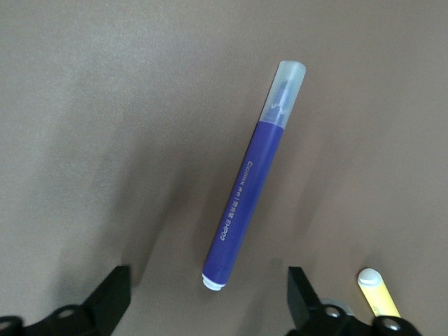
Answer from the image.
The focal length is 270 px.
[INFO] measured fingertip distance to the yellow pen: 110 millimeters.
